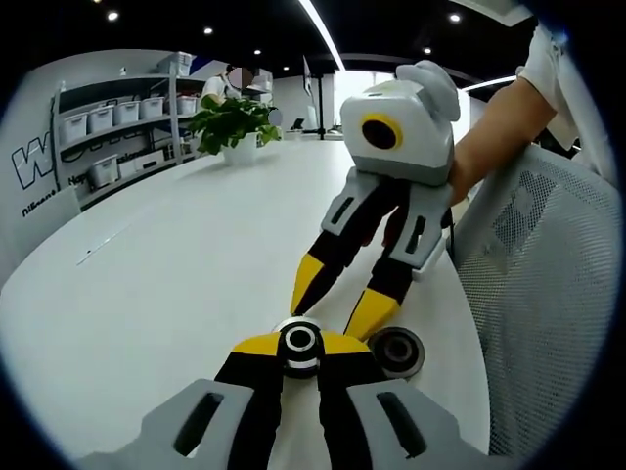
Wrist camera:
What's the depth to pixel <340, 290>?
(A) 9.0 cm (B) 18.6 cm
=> B
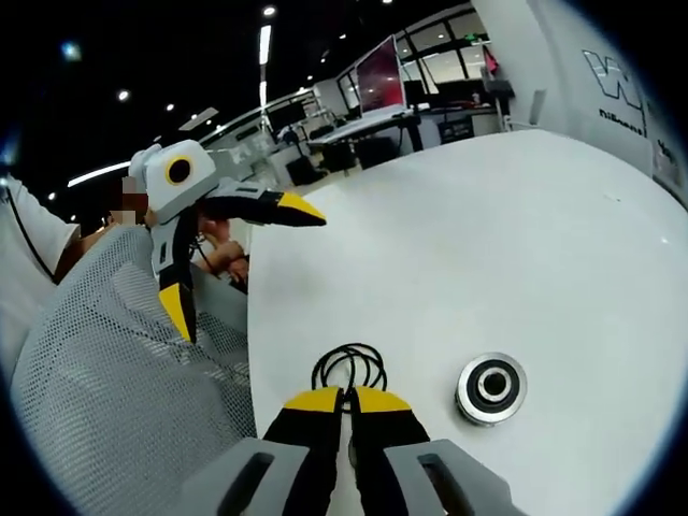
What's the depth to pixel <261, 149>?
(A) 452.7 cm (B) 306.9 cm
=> B
